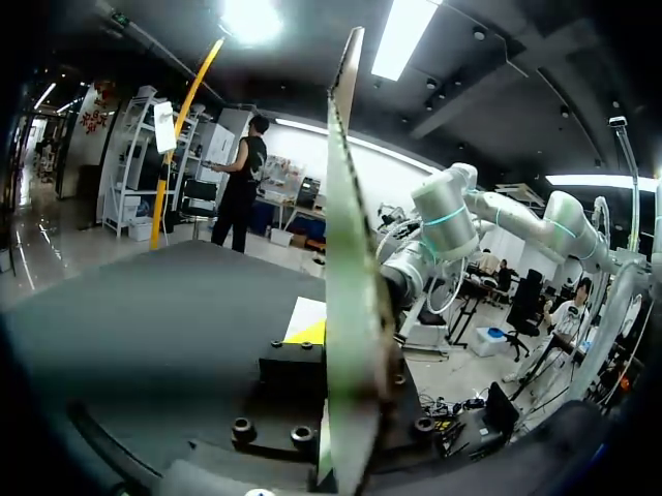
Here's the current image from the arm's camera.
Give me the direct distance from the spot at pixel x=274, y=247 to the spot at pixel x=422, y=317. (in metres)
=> Around 2.75 metres.
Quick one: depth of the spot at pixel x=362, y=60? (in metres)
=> 2.32 metres or so.
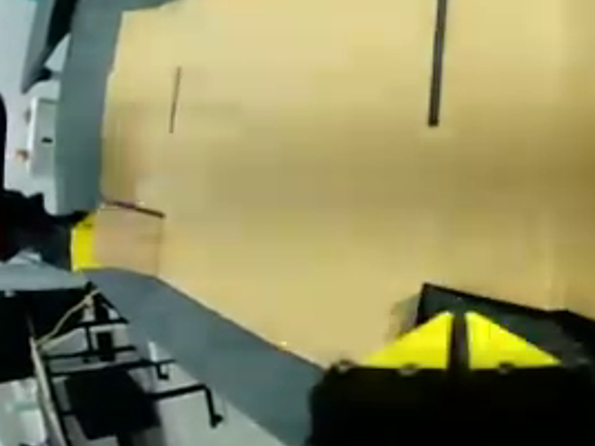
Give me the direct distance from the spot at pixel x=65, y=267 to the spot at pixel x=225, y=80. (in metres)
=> Around 0.15 metres.
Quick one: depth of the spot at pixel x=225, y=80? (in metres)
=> 0.23 metres or so.
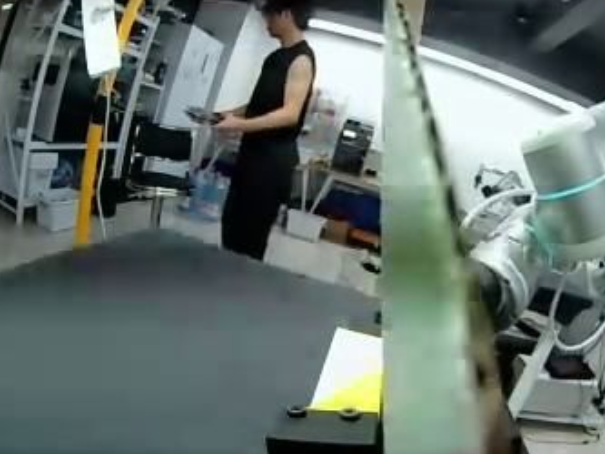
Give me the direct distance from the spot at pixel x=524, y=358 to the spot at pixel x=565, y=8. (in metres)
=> Around 3.20 metres.
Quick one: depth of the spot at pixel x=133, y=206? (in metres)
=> 3.65 metres or so.
